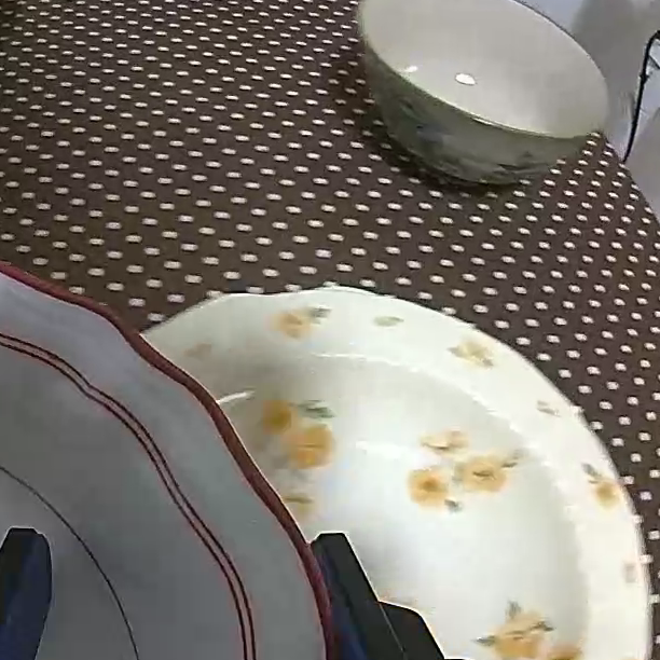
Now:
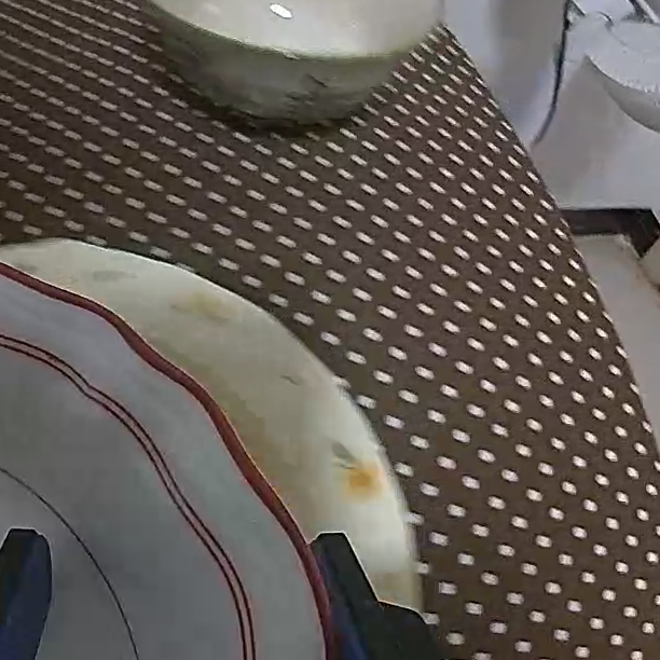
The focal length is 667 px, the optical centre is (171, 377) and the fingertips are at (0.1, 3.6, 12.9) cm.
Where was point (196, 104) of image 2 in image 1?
[395, 161]
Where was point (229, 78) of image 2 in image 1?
[451, 144]
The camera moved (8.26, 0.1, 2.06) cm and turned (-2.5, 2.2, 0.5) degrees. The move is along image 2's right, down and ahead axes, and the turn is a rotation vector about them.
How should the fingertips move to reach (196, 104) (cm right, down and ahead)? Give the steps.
In image 1: (395, 161)
Lens distortion: too large to triangulate
Depth ≈ 28.2 cm
Right of the camera ≈ 1.1 cm
Down from the camera ≈ -12.3 cm
From the fingertips = (right, down, depth) − fingertips = (1.1, -12.3, 28.2) − (0.1, 3.6, 12.9) = (1.0, -15.9, 15.3) cm
Between the fingers? no
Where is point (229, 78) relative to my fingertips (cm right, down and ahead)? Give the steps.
In image 1: (451, 144)
Lens distortion: too large to triangulate
Depth ≈ 22.4 cm
Right of the camera ≈ 2.1 cm
Down from the camera ≈ -10.9 cm
From the fingertips = (right, down, depth) − fingertips = (2.1, -10.9, 22.4) − (0.1, 3.6, 12.9) = (2.0, -14.5, 9.5) cm
Between the fingers? no
